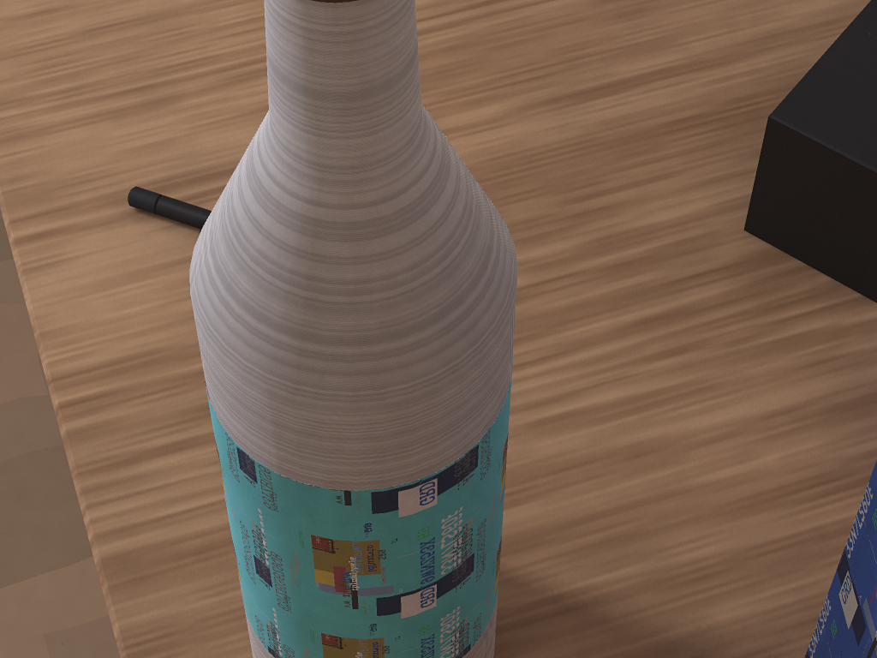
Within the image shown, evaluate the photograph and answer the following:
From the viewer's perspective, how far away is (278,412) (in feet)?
1.355

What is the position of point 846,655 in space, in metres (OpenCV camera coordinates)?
(0.099, 0.079, 0.447)

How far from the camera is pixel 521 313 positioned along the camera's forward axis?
2.137ft

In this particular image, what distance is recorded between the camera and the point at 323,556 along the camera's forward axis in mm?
460

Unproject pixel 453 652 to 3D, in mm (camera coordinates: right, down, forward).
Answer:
(4, 91, 520)

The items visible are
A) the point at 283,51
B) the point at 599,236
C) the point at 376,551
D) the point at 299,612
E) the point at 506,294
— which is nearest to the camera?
the point at 283,51

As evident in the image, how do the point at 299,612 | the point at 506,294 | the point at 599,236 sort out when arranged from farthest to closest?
1. the point at 599,236
2. the point at 299,612
3. the point at 506,294

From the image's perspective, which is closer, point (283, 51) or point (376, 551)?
point (283, 51)

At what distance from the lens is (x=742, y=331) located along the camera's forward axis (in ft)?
2.122

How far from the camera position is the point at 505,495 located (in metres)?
0.607

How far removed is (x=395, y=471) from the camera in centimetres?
42.9

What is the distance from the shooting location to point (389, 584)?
471 millimetres

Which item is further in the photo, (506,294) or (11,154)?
(11,154)

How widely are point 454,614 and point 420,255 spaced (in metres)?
0.145

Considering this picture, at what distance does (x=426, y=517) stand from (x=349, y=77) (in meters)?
0.135

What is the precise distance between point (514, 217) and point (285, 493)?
0.258 meters

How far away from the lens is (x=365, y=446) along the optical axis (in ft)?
1.371

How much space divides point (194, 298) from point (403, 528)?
7.9cm

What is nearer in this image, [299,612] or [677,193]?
[299,612]

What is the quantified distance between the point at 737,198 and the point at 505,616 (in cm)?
19.5

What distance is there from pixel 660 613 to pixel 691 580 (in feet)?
0.053

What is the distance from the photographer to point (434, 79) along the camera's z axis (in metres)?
0.719

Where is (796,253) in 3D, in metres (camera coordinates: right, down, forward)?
(0.129, -0.027, 0.663)
